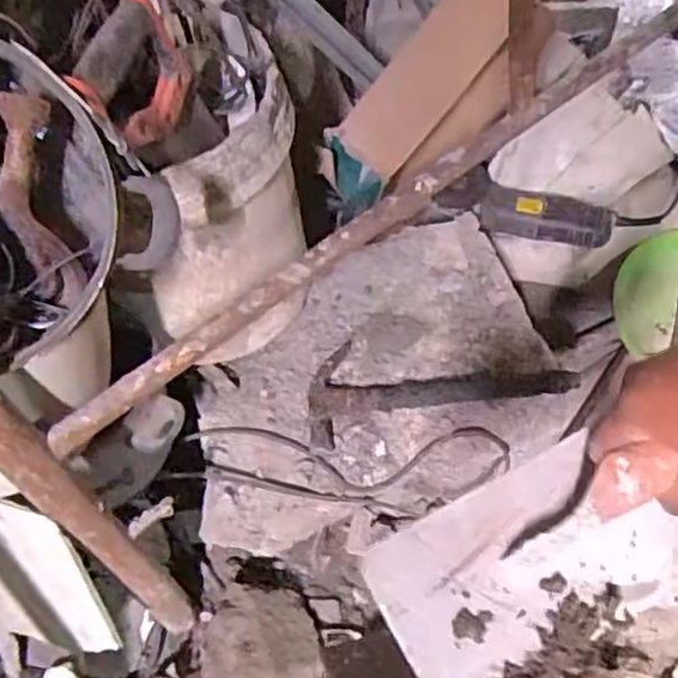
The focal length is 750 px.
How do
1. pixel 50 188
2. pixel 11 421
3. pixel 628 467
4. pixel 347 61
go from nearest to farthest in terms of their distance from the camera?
1. pixel 628 467
2. pixel 11 421
3. pixel 50 188
4. pixel 347 61

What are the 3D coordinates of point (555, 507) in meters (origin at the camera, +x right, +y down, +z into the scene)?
(0.133, 0.104, 0.455)

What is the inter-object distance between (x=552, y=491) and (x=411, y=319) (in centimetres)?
52.3

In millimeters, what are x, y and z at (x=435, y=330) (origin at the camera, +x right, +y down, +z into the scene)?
(125, -12, 963)

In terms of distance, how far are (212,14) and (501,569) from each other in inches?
25.91

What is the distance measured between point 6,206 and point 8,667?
58.5cm

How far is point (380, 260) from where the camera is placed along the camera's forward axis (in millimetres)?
987

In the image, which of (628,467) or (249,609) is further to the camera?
(249,609)

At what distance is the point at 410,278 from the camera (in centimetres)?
98.2

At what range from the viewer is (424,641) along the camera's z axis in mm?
416

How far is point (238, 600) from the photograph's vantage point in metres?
0.874

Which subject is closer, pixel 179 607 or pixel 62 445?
pixel 62 445

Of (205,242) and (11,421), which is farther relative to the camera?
(205,242)

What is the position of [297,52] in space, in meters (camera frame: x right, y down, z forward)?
(-0.054, -0.378, 0.979)

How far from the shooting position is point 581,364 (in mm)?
1065

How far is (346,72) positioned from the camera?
1.037 m

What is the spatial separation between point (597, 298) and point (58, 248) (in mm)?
795

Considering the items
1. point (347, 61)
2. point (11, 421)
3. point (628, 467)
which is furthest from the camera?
point (347, 61)

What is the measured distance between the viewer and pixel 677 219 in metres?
1.083

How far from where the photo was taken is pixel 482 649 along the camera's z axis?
412mm

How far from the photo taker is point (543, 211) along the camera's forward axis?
1.059 m

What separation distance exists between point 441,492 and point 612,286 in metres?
0.405

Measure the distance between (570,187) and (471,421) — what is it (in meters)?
0.434
